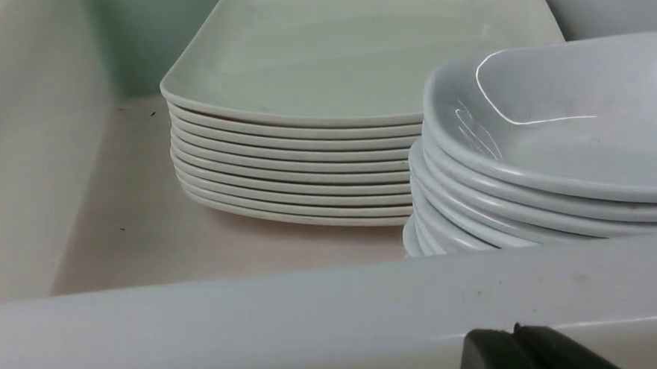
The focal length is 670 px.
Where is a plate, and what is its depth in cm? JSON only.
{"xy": [312, 53], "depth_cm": 44.7}
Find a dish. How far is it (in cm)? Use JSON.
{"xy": [236, 191], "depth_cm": 39.3}
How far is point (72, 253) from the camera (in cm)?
41.8
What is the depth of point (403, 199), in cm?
37.2
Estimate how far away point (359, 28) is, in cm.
47.4
